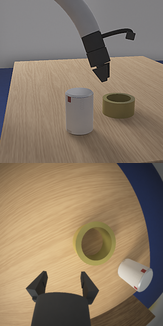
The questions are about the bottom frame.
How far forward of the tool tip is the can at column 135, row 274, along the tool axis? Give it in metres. 0.007 m.
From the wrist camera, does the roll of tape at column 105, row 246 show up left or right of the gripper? The answer is right.
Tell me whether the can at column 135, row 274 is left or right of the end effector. Should be right.
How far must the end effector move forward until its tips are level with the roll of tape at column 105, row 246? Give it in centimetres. The roll of tape at column 105, row 246 is 8.0 cm ahead.
